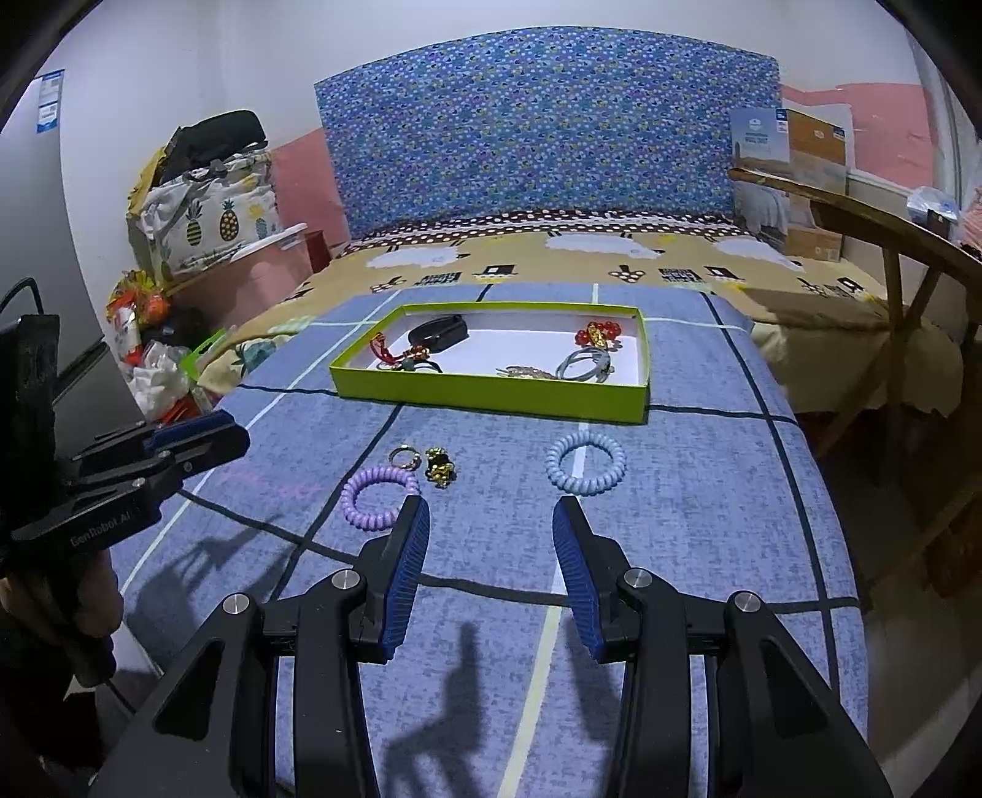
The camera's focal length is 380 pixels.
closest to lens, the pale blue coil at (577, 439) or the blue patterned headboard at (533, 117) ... the pale blue coil
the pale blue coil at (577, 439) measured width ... 52 millimetres
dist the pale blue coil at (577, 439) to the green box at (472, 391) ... 91 millimetres
